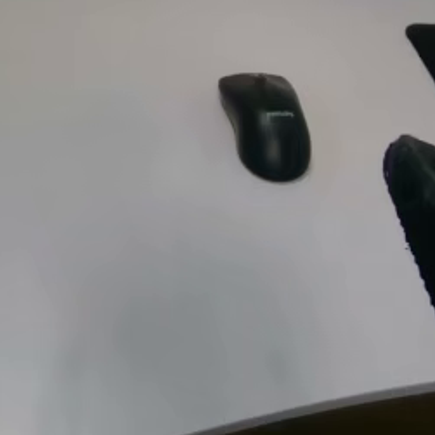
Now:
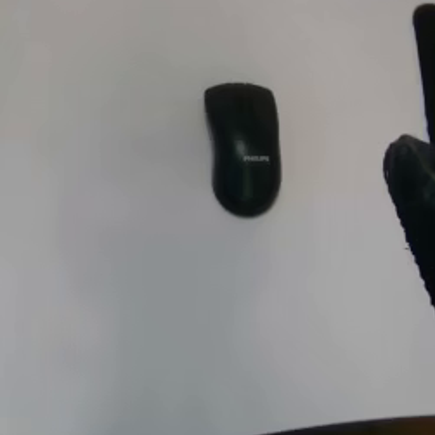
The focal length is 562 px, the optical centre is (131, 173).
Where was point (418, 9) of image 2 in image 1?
[409, 27]
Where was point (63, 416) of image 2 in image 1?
[93, 384]
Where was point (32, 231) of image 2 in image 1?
[50, 203]
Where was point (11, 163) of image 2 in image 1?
[27, 150]
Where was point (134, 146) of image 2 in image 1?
[153, 132]
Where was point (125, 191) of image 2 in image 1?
[148, 167]
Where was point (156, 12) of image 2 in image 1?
[163, 39]
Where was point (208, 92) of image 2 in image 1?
[223, 80]
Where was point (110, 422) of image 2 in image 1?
[152, 388]
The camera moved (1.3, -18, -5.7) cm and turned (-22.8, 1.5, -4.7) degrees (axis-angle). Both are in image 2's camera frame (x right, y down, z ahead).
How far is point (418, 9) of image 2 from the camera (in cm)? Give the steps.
In image 1: (409, 27)
Lens distortion: small
Corrected for the turn = (409, 27) rotated by (22.8, -1.5, 4.7) degrees = (468, -221)
Shift in y = -221 − 9 = -230 px
Pixels from centre = -221 − 173 = -394 px
Depth = (focal length × move down − pixels from centre × move ahead) / shift = (562 × (-18) − (-394) × (-5.7)) / (-230) = (-10116 − 2245.8) / (-230) = -12361.8 / (-230) = 53.7 cm
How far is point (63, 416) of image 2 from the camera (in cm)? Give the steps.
In image 1: (93, 384)
Lens distortion: small
Corrected for the turn = (93, 384) rotated by (22.8, -1.5, 4.7) degrees = (74, 148)
Shift in y = 148 − 416 = -268 px
Pixels from centre = 148 − 173 = -25 px
Depth = (focal length × move down − pixels from centre × move ahead) / shift = (562 × (-18) − (-25) × (-5.7)) / (-268) = (-10116 − 142.5) / (-268) = -10258.5 / (-268) = 38.3 cm
